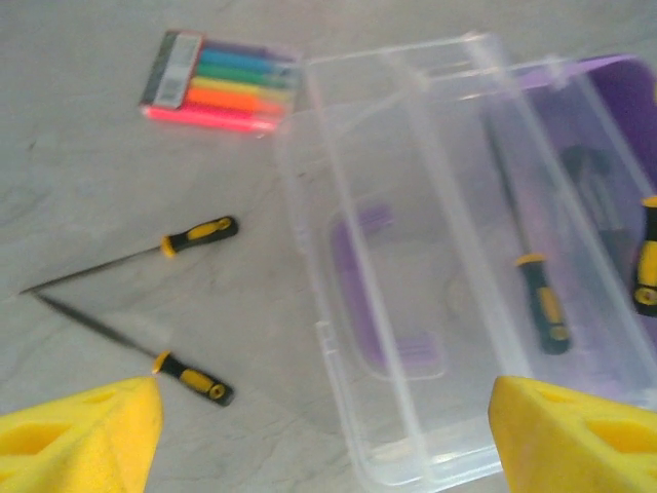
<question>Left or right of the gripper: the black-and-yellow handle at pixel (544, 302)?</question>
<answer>Right.</answer>
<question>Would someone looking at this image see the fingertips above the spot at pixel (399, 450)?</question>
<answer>Yes.</answer>
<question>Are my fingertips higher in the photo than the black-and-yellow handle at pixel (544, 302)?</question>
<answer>No.</answer>
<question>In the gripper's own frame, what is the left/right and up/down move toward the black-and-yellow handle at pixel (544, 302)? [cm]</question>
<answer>Right by 13.2 cm / down by 6.1 cm.</answer>
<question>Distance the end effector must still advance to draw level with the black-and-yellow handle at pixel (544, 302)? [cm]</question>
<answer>13.2 cm.</answer>
